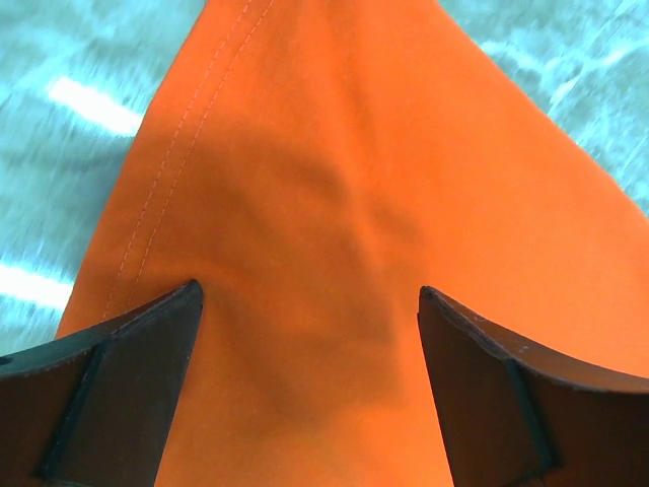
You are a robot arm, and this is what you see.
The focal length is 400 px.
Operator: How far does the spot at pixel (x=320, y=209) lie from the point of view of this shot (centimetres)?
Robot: approximately 16.0cm
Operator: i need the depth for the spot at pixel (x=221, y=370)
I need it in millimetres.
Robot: approximately 157mm
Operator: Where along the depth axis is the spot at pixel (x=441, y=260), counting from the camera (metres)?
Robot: approximately 0.185m
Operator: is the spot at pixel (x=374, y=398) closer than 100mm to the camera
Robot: no
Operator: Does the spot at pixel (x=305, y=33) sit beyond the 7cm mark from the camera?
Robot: yes
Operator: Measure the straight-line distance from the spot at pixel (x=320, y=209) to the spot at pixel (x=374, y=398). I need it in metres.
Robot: approximately 0.089m
